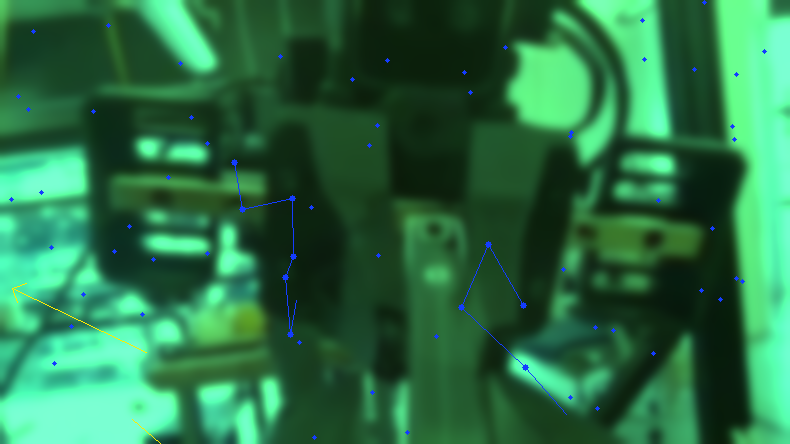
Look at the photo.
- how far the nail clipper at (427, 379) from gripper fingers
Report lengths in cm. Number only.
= 0.7
